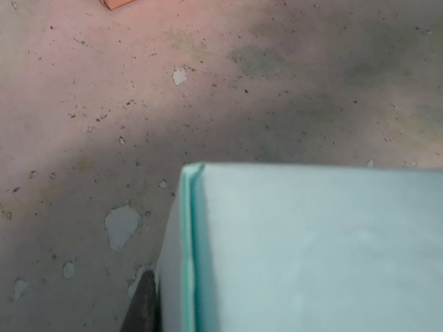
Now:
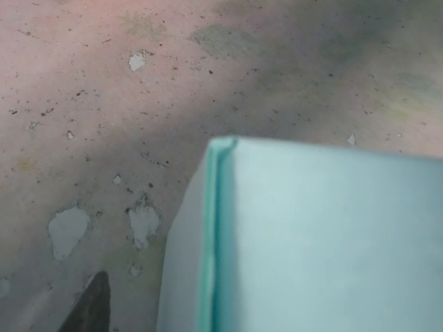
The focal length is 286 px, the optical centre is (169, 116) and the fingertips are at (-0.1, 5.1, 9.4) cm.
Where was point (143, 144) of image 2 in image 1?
[185, 154]
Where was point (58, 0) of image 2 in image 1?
[109, 11]
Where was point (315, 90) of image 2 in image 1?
[341, 116]
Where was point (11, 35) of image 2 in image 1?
[68, 43]
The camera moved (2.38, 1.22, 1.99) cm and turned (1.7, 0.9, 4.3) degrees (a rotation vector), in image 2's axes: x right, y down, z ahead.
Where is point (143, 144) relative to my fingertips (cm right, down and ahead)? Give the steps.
In image 1: (185, 154)
Lens distortion: small
Corrected for the turn = (185, 154) rotated by (-1.7, -0.9, -4.3) degrees = (184, 161)
Disparity in x = 184 - 143 = 41 px
Pixels from centre = 184 - 169 = 15 px
Depth = (focal length * move right - pixels from centre * move ahead) / disparity = (286 * 2.38 - 15 * 1.99) / 41 = (680.68 - 29.85) / 41 = 650.83 / 41 = 15.9 cm
Right of the camera = (x - centre x) * depth / focal length = (143 - 169) * 15.9 / 286 = -1.4 cm
Down from the camera = (y - centre y) * depth / focal length = (144 - 116) * 15.9 / 286 = 1.6 cm
From the fingertips = (right, down, depth) - fingertips = (-1.4, 1.6, 15.9) - (-0.1, 5.1, 9.4) = (-1.3, -3.5, 6.5) cm
Would closing now pinch that exact spot? no
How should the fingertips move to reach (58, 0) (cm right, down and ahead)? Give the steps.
In image 1: (109, 11)
Lens distortion: small
Corrected for the turn = (109, 11) rotated by (-1.7, -0.9, -4.3) degrees = (98, 25)
Disparity in x = 98 - 58 = 40 px
Pixels from centre = 98 - 169 = -71 px
Depth = (focal length * move right - pixels from centre * move ahead) / disparity = (286 * 2.38 - (-71) * 1.99) / 40 = (680.68 - (-141.29)) / 40 = 821.97 / 40 = 20.5 cm
Right of the camera ~ -8.0 cm
Down from the camera ~ -7.9 cm
From the fingertips = (right, down, depth) - fingertips = (-8.0, -7.9, 20.5) - (-0.1, 5.1, 9.4) = (-7.9, -13.0, 11.1) cm
Would closing now pinch that exact spot? no
